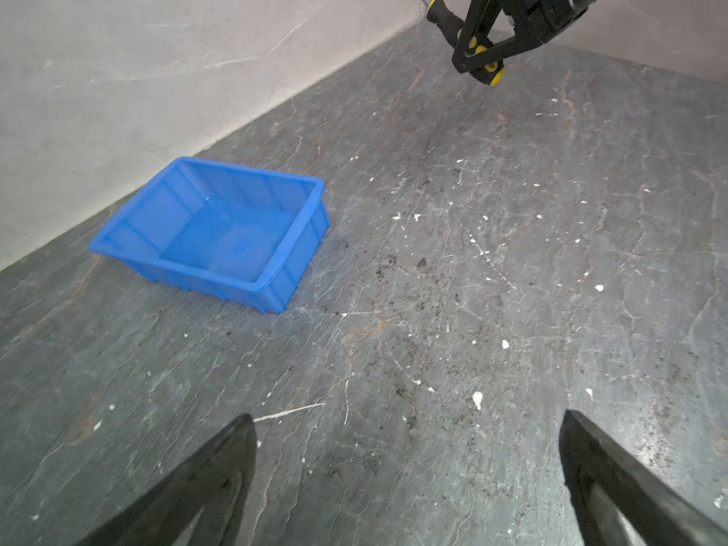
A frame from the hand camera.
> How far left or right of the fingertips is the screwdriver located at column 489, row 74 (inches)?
Right 3.1 in.
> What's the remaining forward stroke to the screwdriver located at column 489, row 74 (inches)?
10.2 in.
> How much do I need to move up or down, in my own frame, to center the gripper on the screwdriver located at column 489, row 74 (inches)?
Up 4.2 in.
